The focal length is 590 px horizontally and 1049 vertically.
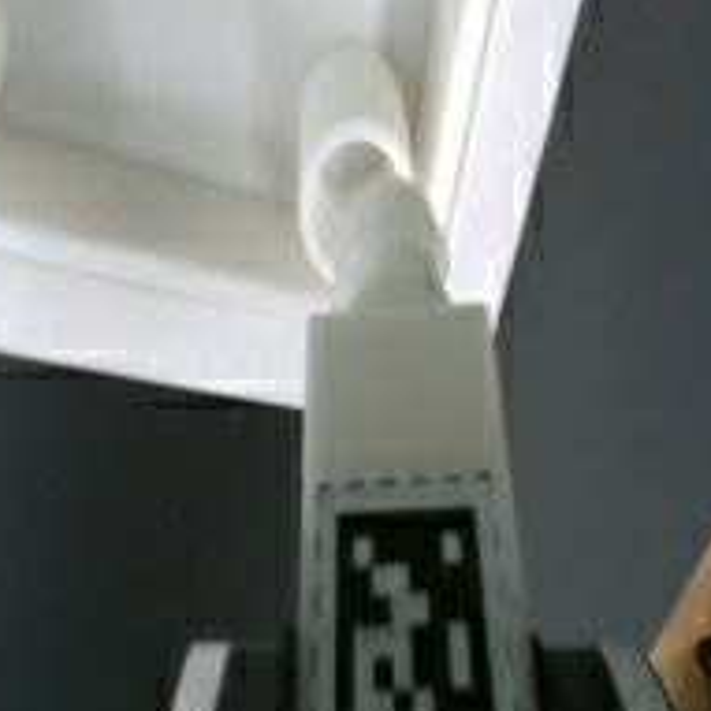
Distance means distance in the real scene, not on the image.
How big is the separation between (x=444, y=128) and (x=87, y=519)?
0.18 metres

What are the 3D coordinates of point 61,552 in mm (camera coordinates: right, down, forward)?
(-128, 48, 260)

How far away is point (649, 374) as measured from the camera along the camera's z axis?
0.772 ft

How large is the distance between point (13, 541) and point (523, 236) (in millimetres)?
222

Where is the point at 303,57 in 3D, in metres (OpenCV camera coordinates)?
(-0.016, -0.050, 0.177)

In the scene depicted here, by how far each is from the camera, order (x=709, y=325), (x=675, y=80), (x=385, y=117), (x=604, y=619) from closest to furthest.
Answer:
(x=385, y=117), (x=675, y=80), (x=709, y=325), (x=604, y=619)

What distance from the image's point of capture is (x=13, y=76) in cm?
17.7

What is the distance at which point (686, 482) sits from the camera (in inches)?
10.27

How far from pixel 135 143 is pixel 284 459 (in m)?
0.09

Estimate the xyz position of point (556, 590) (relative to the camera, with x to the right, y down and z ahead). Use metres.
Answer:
(0.099, 0.065, 0.287)

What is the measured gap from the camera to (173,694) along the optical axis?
30.5 centimetres

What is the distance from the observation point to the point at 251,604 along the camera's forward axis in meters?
0.28

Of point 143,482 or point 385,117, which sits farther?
point 143,482

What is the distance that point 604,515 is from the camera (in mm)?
267

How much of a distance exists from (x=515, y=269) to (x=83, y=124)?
146 mm

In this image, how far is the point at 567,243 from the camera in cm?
21.0

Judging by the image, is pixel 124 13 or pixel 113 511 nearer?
pixel 124 13

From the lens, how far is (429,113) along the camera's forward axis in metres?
0.17

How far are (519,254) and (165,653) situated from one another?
0.658 ft

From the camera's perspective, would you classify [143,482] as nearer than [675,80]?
No

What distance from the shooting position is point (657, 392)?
239mm

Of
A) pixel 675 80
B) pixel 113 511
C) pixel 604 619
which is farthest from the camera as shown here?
pixel 604 619

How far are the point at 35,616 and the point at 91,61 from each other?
16.8 cm
